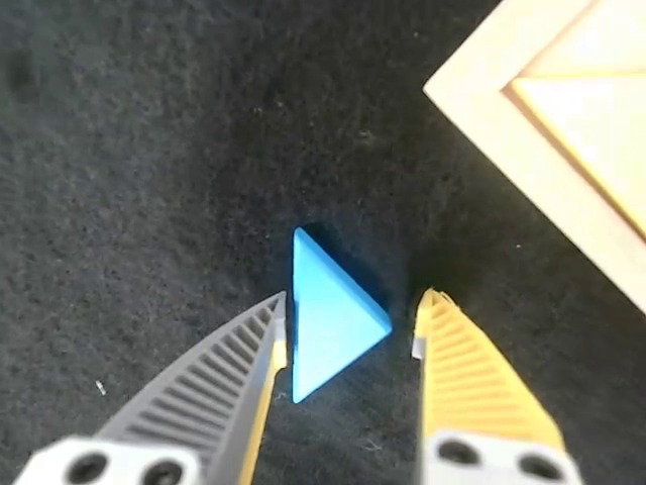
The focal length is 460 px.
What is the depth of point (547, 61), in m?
0.092
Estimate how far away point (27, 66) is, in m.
0.099
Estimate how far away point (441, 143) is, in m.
0.100
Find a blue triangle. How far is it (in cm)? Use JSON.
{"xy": [327, 318], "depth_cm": 11.5}
